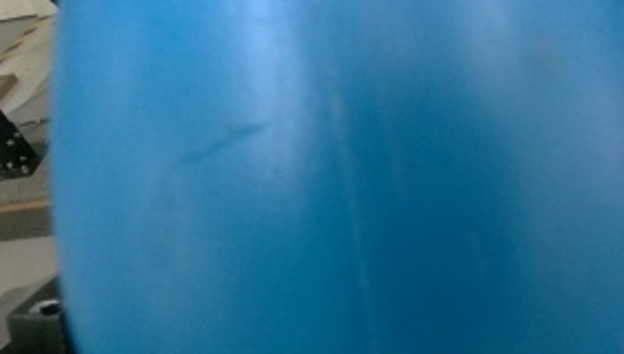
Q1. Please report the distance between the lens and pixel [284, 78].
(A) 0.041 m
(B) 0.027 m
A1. A

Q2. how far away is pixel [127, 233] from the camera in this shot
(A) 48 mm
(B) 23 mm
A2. A

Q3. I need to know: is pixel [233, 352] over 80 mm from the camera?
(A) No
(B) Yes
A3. A

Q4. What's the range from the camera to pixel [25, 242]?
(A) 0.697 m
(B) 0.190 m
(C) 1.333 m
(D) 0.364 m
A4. C

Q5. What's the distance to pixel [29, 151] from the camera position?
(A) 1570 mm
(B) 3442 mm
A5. A

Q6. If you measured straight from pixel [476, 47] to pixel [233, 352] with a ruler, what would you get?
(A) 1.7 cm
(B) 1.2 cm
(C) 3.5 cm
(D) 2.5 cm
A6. C

